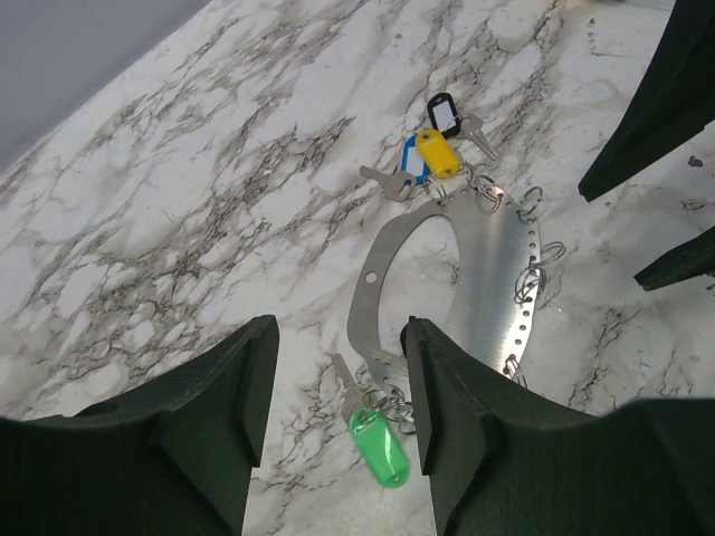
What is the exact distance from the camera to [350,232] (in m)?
0.336

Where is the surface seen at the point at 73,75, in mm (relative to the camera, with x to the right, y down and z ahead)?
(-349, -240, 524)

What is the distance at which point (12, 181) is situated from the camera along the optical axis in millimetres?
508

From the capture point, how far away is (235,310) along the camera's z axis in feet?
1.101

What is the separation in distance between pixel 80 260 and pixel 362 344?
0.298 metres

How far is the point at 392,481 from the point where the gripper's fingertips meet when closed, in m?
0.145

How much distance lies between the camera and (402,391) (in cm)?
27.2

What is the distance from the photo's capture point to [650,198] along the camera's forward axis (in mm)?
280

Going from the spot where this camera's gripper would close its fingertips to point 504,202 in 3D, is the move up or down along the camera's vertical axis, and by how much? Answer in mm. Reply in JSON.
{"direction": "up", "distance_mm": 69}

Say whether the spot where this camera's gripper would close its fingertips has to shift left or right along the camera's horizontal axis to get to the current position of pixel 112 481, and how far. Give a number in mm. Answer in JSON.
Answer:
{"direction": "left", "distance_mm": 25}

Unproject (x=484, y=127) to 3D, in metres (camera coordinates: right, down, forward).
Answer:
(0.097, -0.115, 0.343)

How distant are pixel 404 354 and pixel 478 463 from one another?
0.216 meters

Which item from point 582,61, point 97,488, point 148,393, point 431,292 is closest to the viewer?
point 97,488

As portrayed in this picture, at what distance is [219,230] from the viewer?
376mm

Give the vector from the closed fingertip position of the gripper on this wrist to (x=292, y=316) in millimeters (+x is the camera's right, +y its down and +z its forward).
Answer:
(-43, 13, 169)

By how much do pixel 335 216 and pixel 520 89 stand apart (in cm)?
17.9

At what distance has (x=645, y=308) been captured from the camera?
0.253m

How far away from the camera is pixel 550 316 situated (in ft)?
0.875

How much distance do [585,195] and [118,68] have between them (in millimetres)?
572

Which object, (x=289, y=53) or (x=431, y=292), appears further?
(x=289, y=53)

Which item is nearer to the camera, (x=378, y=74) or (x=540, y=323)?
(x=540, y=323)

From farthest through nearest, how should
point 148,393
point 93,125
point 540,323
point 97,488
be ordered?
point 93,125 → point 540,323 → point 148,393 → point 97,488

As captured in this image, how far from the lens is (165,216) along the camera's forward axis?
1.329 ft

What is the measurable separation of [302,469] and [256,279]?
0.145 meters

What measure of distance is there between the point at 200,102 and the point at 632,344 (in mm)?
454

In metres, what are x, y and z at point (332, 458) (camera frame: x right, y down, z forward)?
(-0.018, 0.113, 0.267)
